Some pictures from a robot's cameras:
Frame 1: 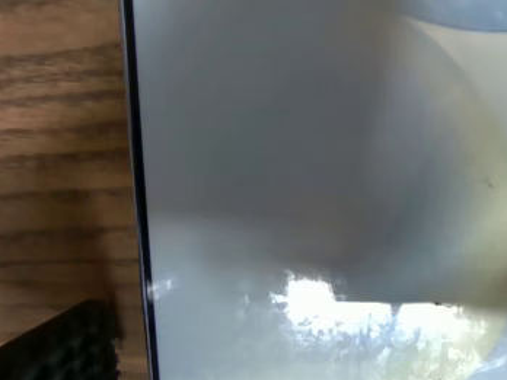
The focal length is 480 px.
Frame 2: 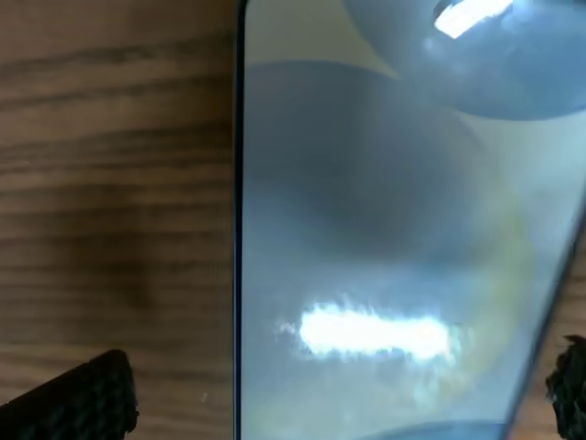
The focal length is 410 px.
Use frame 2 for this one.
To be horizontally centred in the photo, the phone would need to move left.
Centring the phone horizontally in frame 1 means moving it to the left.
